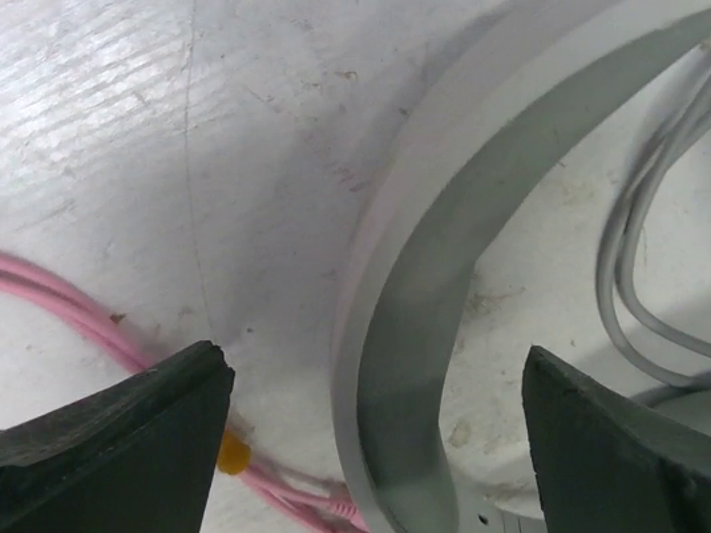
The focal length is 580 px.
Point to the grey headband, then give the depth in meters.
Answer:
(415, 270), 0.115 meters

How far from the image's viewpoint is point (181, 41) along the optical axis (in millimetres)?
134

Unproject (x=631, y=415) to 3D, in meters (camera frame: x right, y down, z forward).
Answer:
(0.046, 0.025, 0.092)

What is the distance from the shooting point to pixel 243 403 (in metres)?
0.168

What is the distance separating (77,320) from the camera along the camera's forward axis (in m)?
0.149

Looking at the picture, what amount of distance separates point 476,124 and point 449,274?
0.118 ft

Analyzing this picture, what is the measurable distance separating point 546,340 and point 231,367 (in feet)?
0.317

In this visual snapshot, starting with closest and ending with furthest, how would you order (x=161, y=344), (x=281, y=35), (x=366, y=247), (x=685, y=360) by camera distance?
(x=366, y=247) → (x=281, y=35) → (x=161, y=344) → (x=685, y=360)

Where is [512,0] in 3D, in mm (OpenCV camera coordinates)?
(39, -66, 142)

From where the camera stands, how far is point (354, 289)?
11.3 centimetres

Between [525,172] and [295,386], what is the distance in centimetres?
9.4

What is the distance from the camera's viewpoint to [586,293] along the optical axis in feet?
0.572

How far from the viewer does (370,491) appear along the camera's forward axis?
0.436 feet

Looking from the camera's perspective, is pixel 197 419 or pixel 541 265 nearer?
pixel 197 419

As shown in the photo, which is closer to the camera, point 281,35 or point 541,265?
point 281,35

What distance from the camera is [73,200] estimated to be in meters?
0.142

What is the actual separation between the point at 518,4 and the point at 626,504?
0.388 feet

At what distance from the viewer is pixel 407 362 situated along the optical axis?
130 millimetres
